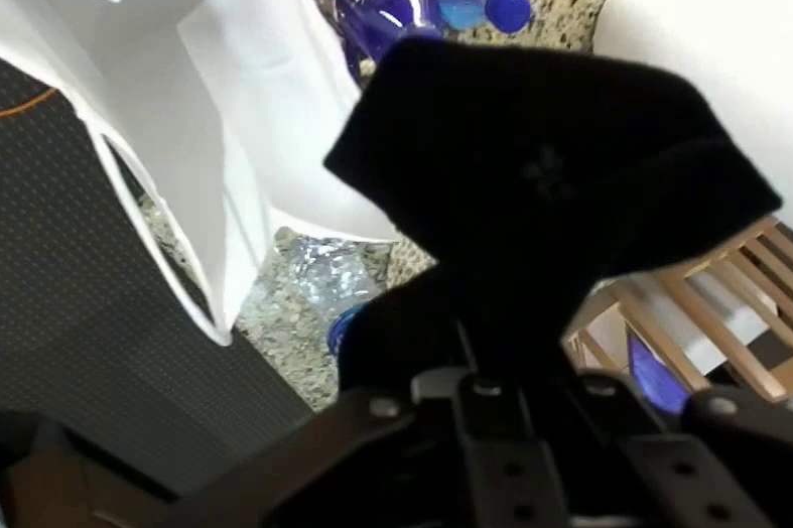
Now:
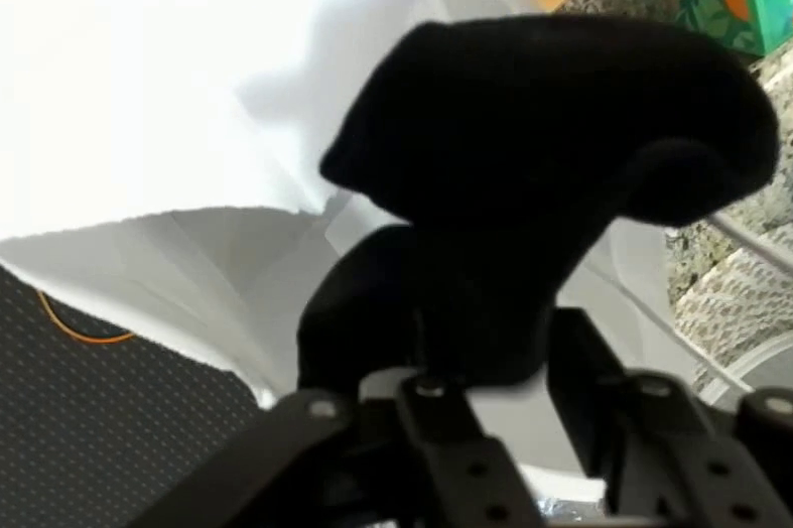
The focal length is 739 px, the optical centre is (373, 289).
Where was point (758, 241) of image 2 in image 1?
hidden
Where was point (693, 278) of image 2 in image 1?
hidden
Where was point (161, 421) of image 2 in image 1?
[37, 204]
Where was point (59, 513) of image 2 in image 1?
out of view
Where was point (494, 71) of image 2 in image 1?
moved
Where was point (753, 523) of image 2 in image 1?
on the gripper
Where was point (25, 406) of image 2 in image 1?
out of view
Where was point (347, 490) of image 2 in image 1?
on the gripper
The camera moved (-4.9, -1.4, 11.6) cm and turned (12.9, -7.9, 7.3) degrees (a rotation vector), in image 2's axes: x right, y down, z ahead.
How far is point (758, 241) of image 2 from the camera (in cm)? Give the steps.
Match in image 1: hidden, so can't triangulate
Depth by eye ≈ 56.3 cm
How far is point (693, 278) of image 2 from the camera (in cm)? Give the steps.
Match in image 1: hidden, so can't triangulate
Depth by eye ≈ 56.1 cm
